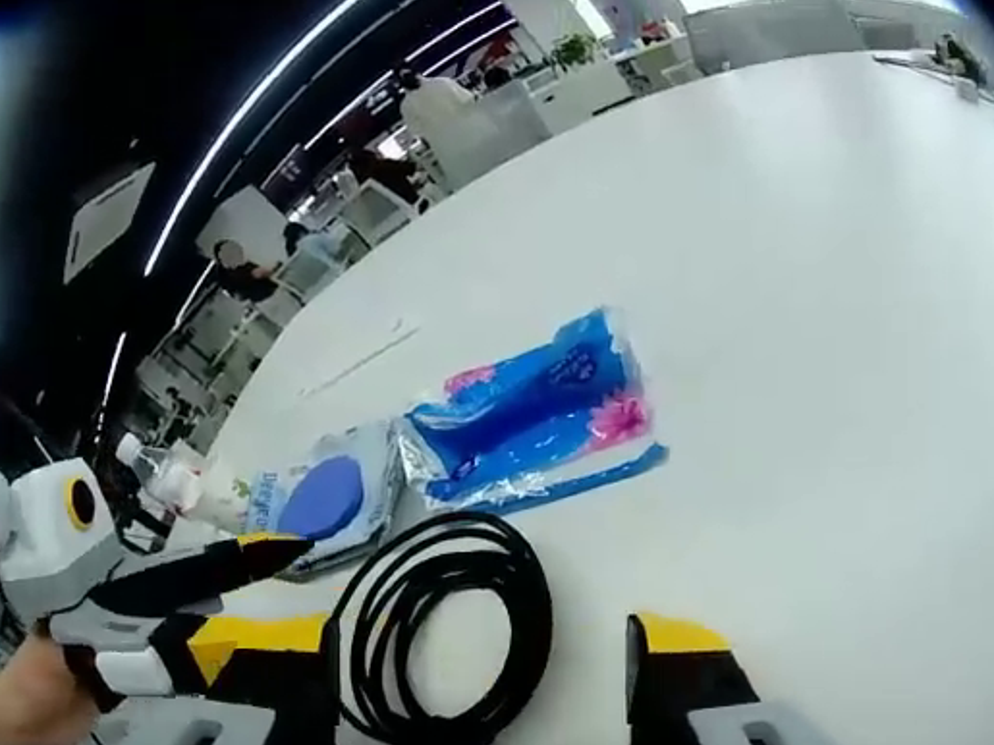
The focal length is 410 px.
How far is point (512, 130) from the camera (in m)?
1.144
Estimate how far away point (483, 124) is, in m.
1.177
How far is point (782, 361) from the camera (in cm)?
14.6
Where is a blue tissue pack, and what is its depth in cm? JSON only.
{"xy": [537, 427], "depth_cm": 21.2}
